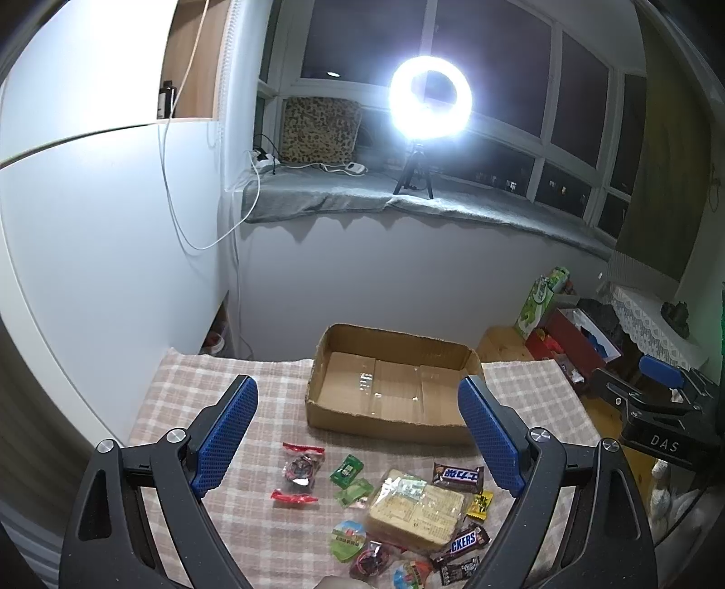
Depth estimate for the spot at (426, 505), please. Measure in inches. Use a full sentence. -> The spot at (426, 505) appears at a camera distance of 9.5 inches.
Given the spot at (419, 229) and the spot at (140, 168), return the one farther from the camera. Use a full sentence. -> Between the spot at (419, 229) and the spot at (140, 168), the one lying at greater depth is the spot at (419, 229).
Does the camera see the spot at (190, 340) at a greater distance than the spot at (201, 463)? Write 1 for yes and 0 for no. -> 1
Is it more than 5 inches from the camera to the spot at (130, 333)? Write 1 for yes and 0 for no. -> 1
